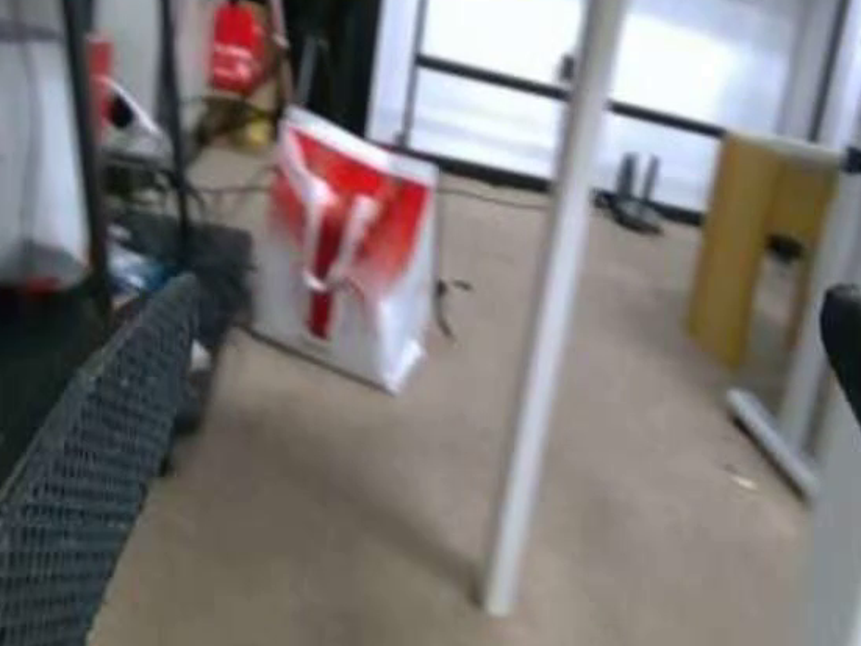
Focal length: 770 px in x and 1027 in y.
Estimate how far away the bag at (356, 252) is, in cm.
137.2
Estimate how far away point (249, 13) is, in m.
2.63
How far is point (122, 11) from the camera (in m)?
1.73
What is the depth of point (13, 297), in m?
1.12
